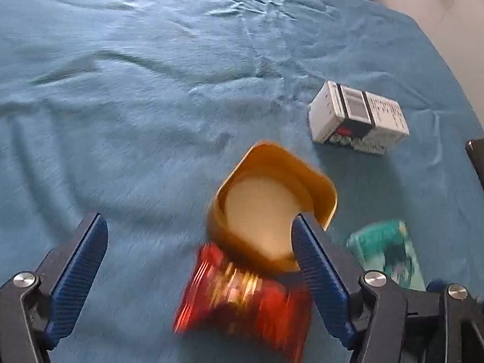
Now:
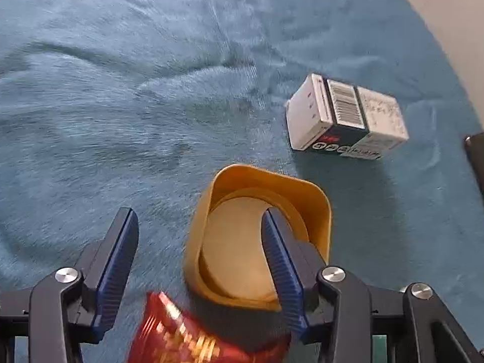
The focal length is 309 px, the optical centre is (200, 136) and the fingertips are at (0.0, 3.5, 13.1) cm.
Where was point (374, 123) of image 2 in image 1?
[379, 119]
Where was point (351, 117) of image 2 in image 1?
[360, 113]
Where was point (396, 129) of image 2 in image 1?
[398, 125]
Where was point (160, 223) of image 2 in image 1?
[210, 192]
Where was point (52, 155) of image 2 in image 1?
[120, 138]
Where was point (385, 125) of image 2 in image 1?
[389, 122]
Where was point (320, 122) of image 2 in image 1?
[335, 117]
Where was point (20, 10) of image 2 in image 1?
[83, 23]
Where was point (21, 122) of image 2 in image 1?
[92, 112]
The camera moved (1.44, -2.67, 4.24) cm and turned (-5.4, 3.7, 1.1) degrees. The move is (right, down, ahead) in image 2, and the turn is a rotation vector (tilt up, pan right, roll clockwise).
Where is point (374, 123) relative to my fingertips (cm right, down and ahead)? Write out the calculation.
Match in image 1: (379, 119)
Lens distortion: significant, but it mostly cancels in the depth
Corrected for the turn = (379, 119) rotated by (5.4, -3.7, -1.1) degrees = (354, 87)
Shift in y = 87 - 123 = -36 px
Pixels from centre = 87 - 136 = -49 px
Depth = (focal length * move down - pixels from centre * move ahead) / shift = (309 * (-2.67) - (-49) * 4.24) / (-36) = (-825.03 - (-207.76)) / (-36) = -617.27 / (-36) = 17.1 cm
Right of the camera: about 10.9 cm
Down from the camera: about -0.8 cm
From the fingertips = (right, down, depth) - fingertips = (10.9, -0.8, 17.1) - (0.0, 3.5, 13.1) = (10.9, -4.3, 4.0) cm
Would the fingertips close on that exact spot? no
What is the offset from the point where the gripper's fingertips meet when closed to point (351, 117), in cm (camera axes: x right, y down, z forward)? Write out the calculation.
Match in image 1: (360, 113)
Lens distortion: significant, but it mostly cancels in the depth
Corrected for the turn = (360, 113) rotated by (5.4, -3.7, -1.1) degrees = (336, 82)
Shift in y = 82 - 117 = -35 px
Pixels from centre = 82 - 136 = -54 px
Depth = (focal length * move down - pixels from centre * move ahead) / shift = (309 * (-2.67) - (-54) * 4.24) / (-35) = (-825.03 - (-228.96)) / (-35) = -596.07 / (-35) = 17.0 cm
Right of the camera: about 9.2 cm
Down from the camera: about -1.1 cm
From the fingertips = (right, down, depth) - fingertips = (9.2, -1.1, 17.0) - (0.0, 3.5, 13.1) = (9.2, -4.6, 3.9) cm
Would the fingertips close on that exact spot? no
